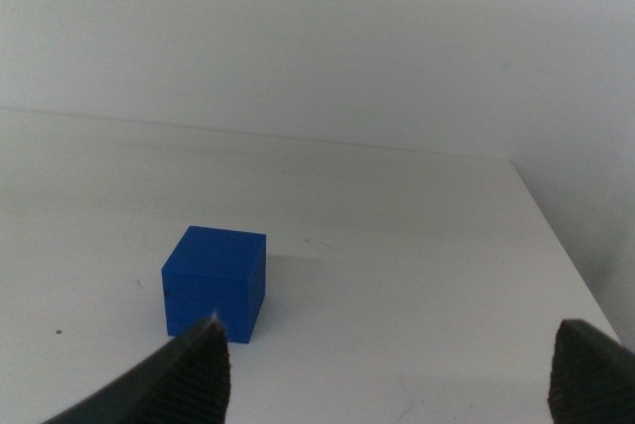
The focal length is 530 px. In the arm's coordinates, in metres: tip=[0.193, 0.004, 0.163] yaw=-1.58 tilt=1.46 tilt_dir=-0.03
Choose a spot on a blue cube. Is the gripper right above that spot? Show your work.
Blue cube: at (214, 283)
Spot straight below the gripper: below the picture
Offset right in the picture ~ -0.084 m
Offset up in the picture ~ 0.170 m
Picture right, in the arm's axes = (cos(yaw), sin(yaw)) = (cos(-1.58), sin(-1.58)) = (-0.009, -1.000)
Picture up, in the arm's axes = (-sin(yaw), cos(yaw)) = (1.000, -0.009)
Move = offset right * picture right + offset up * picture up = -0.084 * (-0.009, -1.000) + 0.170 * (1.000, -0.009) = (0.171, 0.082) m
New position = tip + move = (0.193, 0.004) + (0.171, 0.082) = (0.364, 0.086) m
Length of the move = sqrt(0.171**2 + 0.082**2) = 0.190 m
Lined up (within 0.02 m)? 0.190 >= 0.02, so no
